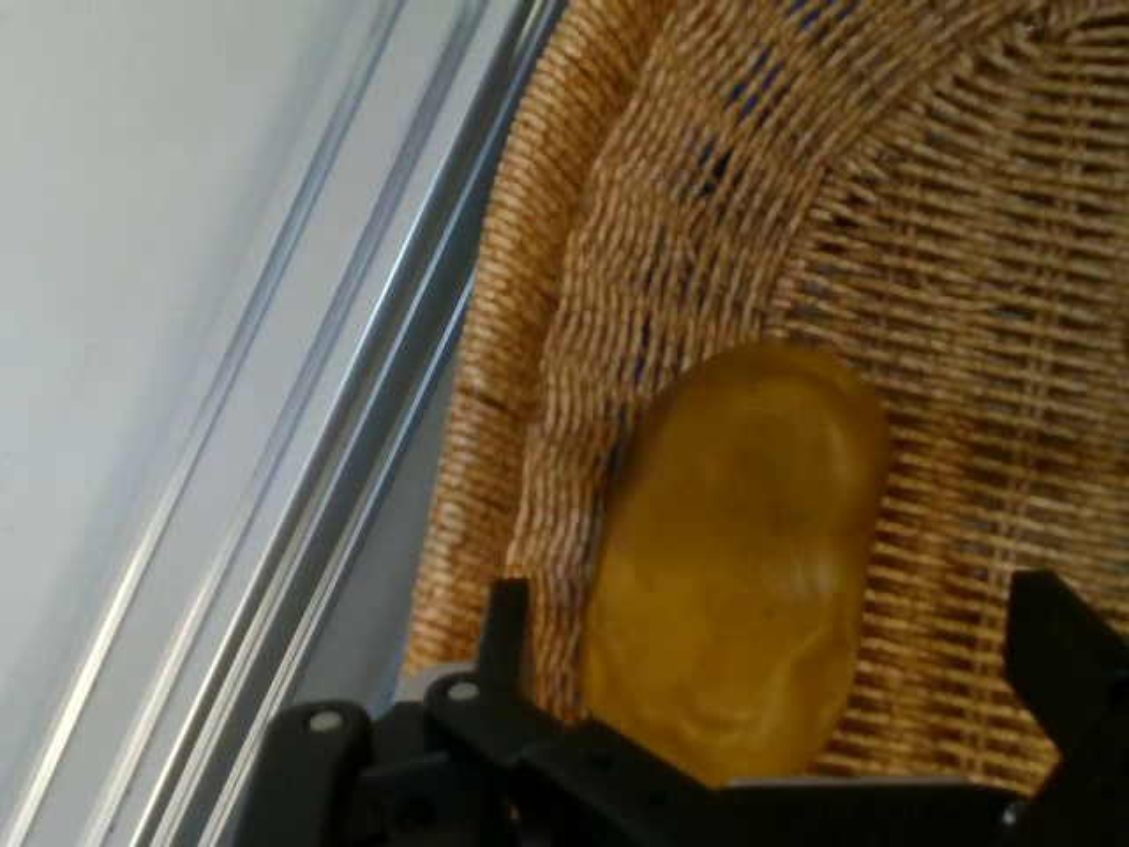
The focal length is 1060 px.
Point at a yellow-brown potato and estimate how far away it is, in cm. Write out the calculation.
Pixel: (741, 565)
Edges: (601, 539), (865, 584)
Span in the image = sqrt((865 - 601)^2 + (584 - 539)^2) = 268 px
Actual span: about 5.3 cm
Depth = focal length * actual span / span in the image = 1060 * 5.3 / 268 = 21.0 cm
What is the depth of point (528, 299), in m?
0.22
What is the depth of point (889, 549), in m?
0.25
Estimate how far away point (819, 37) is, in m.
0.25
